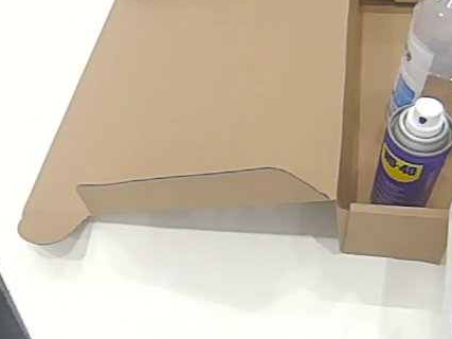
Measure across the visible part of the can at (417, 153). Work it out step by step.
Physical size ≈ 4.1 cm
Endpoints: (382, 145), (446, 160)
Size in pixels = √((446 - 382)² + (160 - 145)²) = 66 px
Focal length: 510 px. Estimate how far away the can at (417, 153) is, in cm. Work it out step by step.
Depth = focal length · physical size / size in pixels = 510 · 4.1 / 66 = 31.7 cm
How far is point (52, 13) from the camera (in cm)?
58.8
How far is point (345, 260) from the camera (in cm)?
38.9
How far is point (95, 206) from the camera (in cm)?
40.1
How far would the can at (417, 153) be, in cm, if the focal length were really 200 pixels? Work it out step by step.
Depth = focal length · physical size / size in pixels = 200 · 4.1 / 66 = 12.4 cm
